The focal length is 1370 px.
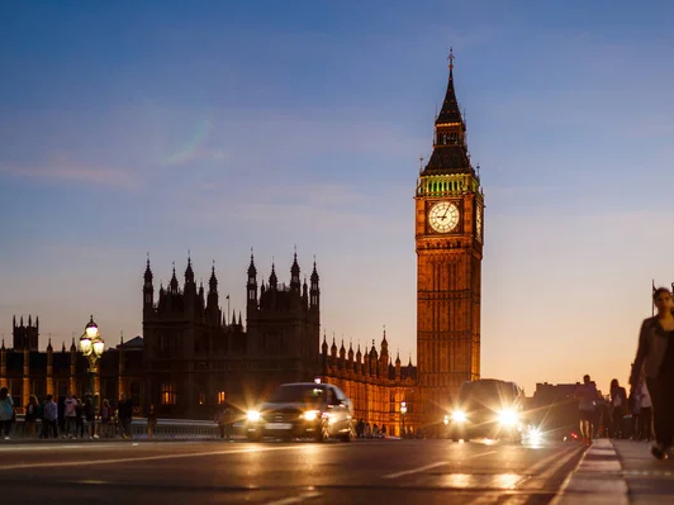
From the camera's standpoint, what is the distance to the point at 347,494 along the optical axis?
31.1 ft

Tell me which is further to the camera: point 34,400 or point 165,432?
point 165,432

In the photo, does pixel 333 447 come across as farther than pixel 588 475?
Yes

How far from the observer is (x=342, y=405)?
2917 centimetres

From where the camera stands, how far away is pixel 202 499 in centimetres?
881

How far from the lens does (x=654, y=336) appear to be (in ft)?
41.0

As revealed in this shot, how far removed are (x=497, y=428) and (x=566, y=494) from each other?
25010 millimetres

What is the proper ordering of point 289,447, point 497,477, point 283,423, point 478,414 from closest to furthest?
point 497,477
point 289,447
point 283,423
point 478,414

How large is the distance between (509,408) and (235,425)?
25705mm

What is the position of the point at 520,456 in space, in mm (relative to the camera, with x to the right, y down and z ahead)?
(2446, 2725, 18269)

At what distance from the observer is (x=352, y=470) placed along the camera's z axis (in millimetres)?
13110

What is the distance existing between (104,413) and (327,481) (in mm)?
34983

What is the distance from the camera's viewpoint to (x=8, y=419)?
110 ft

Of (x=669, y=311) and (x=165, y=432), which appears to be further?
(x=165, y=432)

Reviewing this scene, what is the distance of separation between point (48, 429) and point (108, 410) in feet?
23.5

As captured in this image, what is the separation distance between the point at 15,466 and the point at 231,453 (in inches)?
203

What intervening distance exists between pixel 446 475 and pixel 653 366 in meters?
2.16

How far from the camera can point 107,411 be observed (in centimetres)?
4534

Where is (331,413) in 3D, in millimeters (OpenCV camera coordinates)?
(-117, 3292, 27970)

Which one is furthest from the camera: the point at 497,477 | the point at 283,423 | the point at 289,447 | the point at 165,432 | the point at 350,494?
the point at 165,432

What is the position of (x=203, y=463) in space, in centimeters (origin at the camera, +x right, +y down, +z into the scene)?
(-136, 215, 1388)

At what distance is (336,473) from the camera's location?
12.3m

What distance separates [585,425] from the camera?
27569mm
